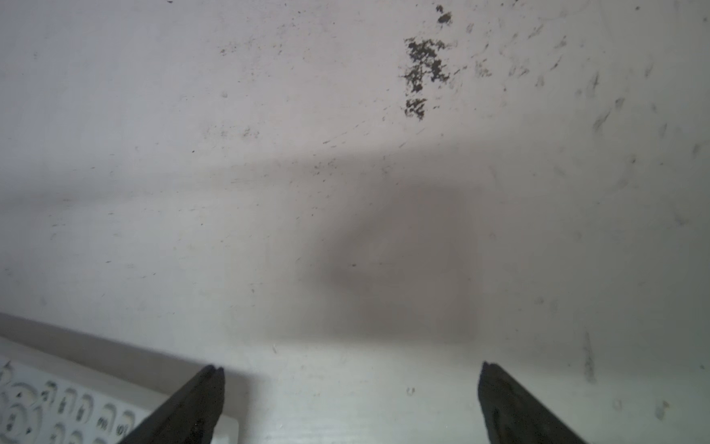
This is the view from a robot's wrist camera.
How far is it from the spot at pixel (502,229) over to the spot at pixel (351,4) (centimeters)? Answer in a sentence.
Taking depth into account, the spot at pixel (502,229) and the spot at pixel (351,4) are 15.4 cm apart.
Give me the range from the camera to the spot at pixel (251,259). [centimeters] Answer in a sentence.
The camera's distance to the spot at pixel (251,259) comes out to 15.1 cm.
Looking at this photo, would you say the spot at pixel (423,214) is nearer to the camera than the spot at pixel (351,4)?
yes
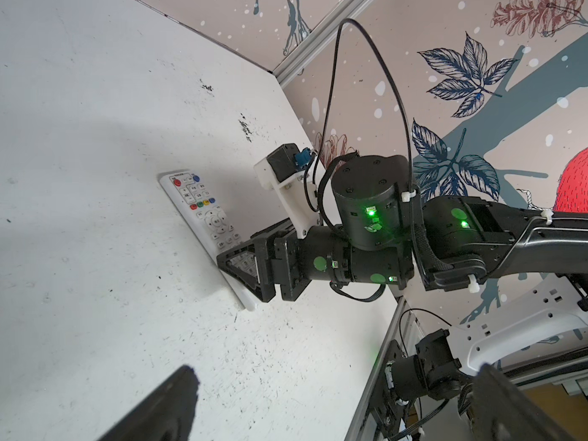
How far is it from the spot at pixel (455,54) over to the spot at pixel (207,271) (centimeters)? Answer in a sentence.
Taking depth into account, the spot at pixel (455,54) and the spot at pixel (207,271) are 71.6 cm apart.
Give me the range from the camera to the spot at pixel (455,54). [centimeters] Answer in a sentence.
The camera's distance to the spot at pixel (455,54) comes out to 63.8 cm.
Looking at this photo, would you say the spot at pixel (207,271) is nearer to the camera than the spot at pixel (522,190)?
yes
